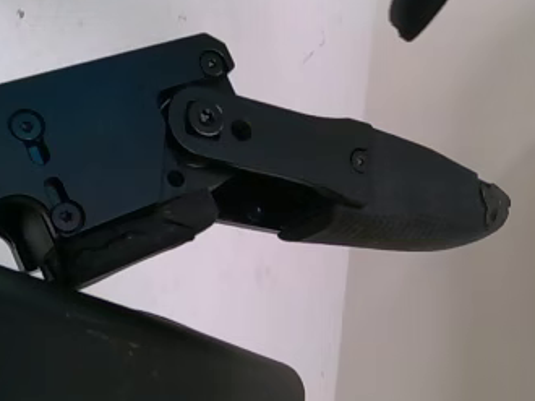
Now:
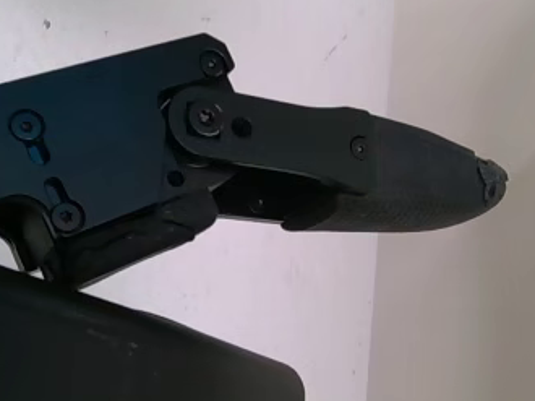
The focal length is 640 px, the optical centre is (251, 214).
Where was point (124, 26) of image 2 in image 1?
[99, 21]
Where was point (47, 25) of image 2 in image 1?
[21, 14]
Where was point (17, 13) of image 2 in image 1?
out of view
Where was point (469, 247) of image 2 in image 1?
[440, 255]
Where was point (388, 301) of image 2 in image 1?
[359, 306]
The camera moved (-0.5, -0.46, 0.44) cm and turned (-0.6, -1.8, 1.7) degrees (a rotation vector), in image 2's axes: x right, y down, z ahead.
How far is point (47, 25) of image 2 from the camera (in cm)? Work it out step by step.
Match in image 1: (21, 14)
Lens distortion: small
Without the rotation = (21, 14) rotated by (0.6, 1.8, -1.7) degrees = (37, 15)
Parallax in x = 37 − 47 = -10 px
Pixels from centre = 37 − 251 = -214 px
Depth = (focal length × move right − pixels from centre × move ahead) / parallax = (640 × (-0.5) − (-214) × 0.44) / (-10) = (-320 − (-94.16)) / (-10) = -225.84 / (-10) = 22.6 cm
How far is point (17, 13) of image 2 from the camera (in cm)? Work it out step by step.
Match in image 1: out of view, so can't triangulate
Estimated depth ≈ 21.9 cm
